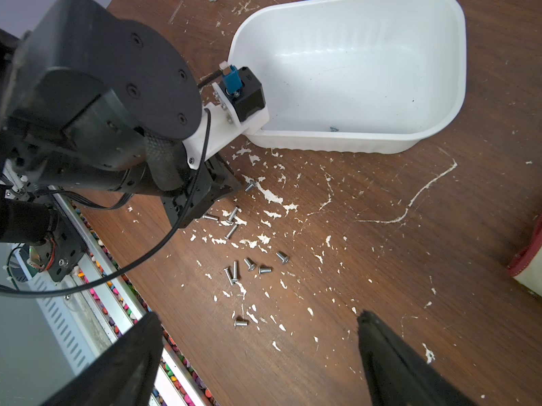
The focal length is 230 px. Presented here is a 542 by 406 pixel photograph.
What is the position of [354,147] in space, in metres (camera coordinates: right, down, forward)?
(0.095, -0.060, 0.265)

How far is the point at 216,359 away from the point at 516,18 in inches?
20.51

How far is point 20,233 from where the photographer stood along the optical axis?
1.027 feet

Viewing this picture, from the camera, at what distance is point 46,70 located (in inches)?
3.59

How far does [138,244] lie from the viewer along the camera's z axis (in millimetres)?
330

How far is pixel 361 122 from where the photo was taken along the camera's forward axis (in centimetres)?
29.4

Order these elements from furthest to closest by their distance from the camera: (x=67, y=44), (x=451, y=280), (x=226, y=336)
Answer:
(x=226, y=336) > (x=451, y=280) > (x=67, y=44)

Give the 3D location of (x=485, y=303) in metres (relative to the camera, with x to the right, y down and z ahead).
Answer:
(0.208, 0.092, 0.238)

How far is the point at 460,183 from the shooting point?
0.261m

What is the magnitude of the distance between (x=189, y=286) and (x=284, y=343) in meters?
0.138

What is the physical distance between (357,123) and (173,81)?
23.4cm

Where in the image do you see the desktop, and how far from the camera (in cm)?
(423, 245), 25.8 cm

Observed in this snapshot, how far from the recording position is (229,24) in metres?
0.371

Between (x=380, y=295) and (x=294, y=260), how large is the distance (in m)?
0.098

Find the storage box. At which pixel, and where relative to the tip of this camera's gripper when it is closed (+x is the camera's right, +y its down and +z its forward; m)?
(352, 70), offset (0.113, -0.214, 0.211)

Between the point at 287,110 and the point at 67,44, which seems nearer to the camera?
the point at 67,44

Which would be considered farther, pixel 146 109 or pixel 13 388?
pixel 13 388

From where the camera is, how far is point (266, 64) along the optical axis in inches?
12.55

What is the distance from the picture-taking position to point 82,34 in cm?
9.7
